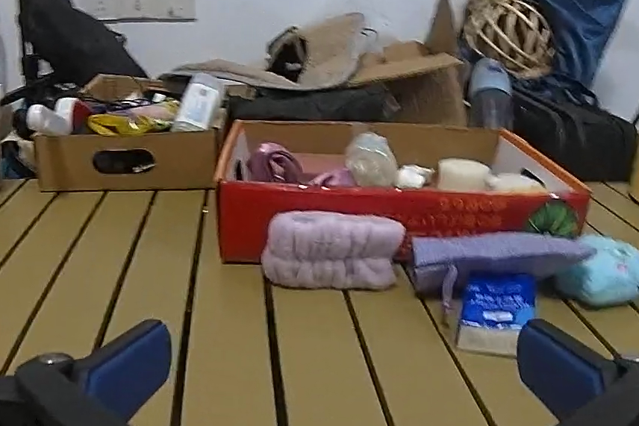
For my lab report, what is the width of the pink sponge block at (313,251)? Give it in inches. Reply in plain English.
The pink sponge block at (313,251) measures 2.3 in across.
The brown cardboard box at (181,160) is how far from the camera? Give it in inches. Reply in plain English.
The camera is separated from the brown cardboard box at (181,160) by 23.4 in.
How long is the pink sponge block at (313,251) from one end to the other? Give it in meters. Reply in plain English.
Measured end to end, the pink sponge block at (313,251) is approximately 0.096 m.
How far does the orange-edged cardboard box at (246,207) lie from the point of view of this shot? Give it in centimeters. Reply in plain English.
The z-distance from the camera to the orange-edged cardboard box at (246,207) is 43.5 cm.
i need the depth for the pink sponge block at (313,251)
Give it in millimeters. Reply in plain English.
Looking through the camera, the pink sponge block at (313,251) is about 401 mm away.
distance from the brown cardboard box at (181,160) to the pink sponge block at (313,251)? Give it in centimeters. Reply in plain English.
The Euclidean distance from the brown cardboard box at (181,160) to the pink sponge block at (313,251) measures 26.0 cm.
